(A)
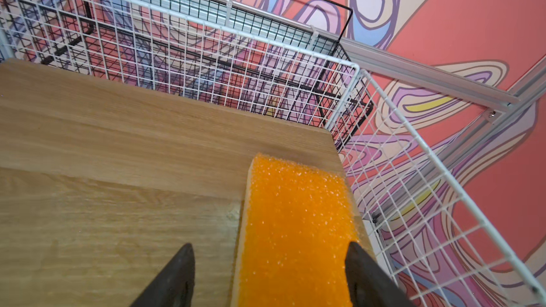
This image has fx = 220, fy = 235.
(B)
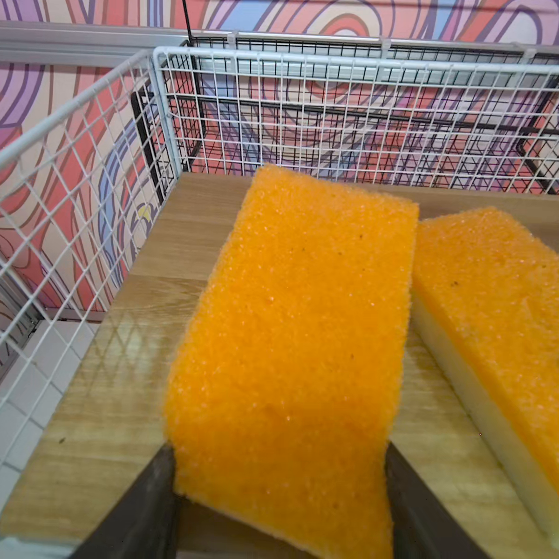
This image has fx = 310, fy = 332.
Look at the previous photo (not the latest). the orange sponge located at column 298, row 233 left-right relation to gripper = right
